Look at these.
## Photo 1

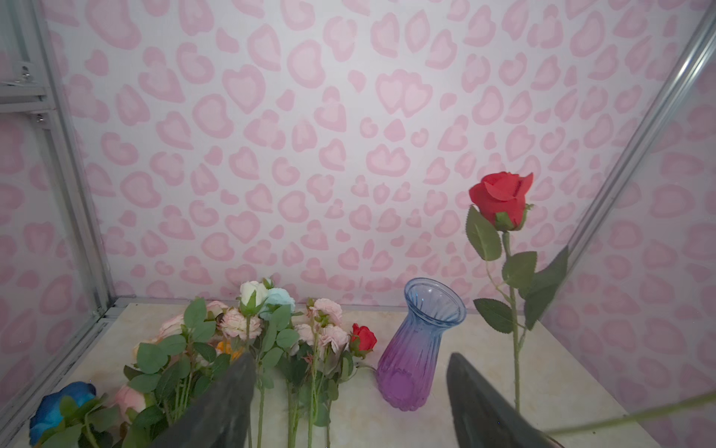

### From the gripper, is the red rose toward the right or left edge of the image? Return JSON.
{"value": "right"}

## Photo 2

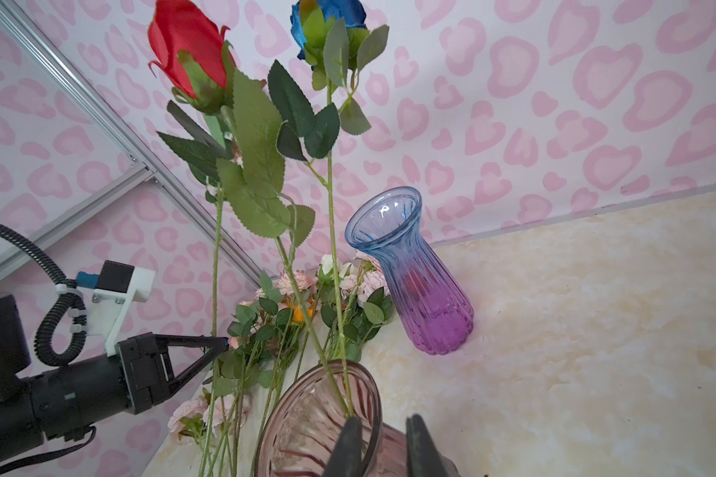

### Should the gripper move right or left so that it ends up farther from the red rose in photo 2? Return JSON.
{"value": "right"}

